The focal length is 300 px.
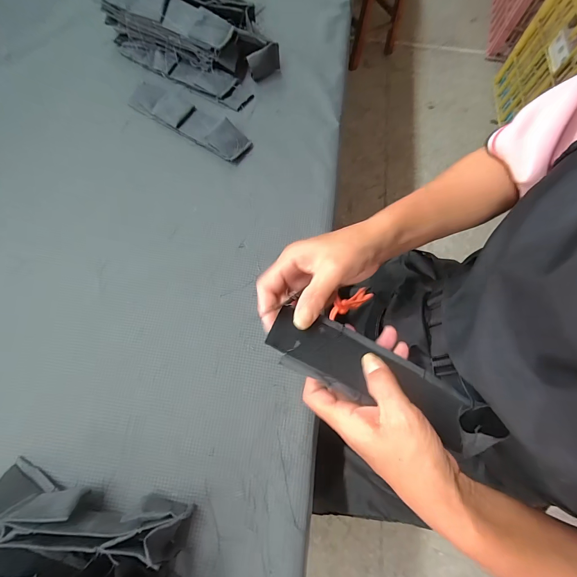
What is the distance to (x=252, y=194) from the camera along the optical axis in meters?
0.446

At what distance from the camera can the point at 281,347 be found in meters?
0.224

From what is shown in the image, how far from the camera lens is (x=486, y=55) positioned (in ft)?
5.174

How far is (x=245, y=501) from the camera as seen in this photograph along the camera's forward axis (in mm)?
298

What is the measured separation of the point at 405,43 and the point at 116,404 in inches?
84.82

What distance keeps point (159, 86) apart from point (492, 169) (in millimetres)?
503

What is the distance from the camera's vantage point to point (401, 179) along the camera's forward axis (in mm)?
1447

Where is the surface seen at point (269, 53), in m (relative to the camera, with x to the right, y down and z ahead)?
(-0.029, -0.361, 0.457)

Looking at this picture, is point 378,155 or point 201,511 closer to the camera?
point 201,511

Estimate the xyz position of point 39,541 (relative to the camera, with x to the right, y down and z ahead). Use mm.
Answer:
(-196, 199, 234)

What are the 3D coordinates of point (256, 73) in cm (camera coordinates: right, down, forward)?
(-5.1, -34.2, 47.2)

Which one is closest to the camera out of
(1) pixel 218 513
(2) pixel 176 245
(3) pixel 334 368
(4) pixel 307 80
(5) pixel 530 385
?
(5) pixel 530 385

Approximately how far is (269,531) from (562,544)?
22.8 cm

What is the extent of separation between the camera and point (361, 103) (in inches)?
60.22

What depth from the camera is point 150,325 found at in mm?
346

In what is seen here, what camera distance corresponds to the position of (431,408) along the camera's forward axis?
0.268 meters

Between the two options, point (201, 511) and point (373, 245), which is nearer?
point (373, 245)

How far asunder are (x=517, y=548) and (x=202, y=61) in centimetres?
64.7

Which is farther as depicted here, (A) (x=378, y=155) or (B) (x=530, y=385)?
(A) (x=378, y=155)

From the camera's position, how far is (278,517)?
293 millimetres

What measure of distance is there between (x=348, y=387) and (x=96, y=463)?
269mm

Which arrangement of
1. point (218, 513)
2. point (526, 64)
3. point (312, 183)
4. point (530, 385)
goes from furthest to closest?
point (526, 64), point (312, 183), point (218, 513), point (530, 385)

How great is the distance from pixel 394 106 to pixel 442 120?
25.4 cm
